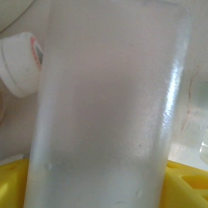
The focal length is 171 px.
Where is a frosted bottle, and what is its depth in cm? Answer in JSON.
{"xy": [108, 95], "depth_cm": 6.6}
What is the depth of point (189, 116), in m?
0.112
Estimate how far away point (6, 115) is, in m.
0.119
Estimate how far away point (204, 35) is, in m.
0.109
